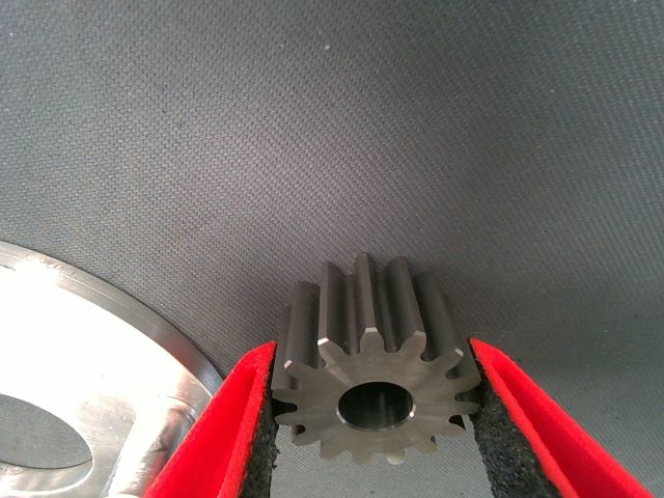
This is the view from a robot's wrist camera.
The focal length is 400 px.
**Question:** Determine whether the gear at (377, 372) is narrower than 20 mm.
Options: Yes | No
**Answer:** No

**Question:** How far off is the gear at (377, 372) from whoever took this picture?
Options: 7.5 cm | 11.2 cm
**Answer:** 7.5 cm

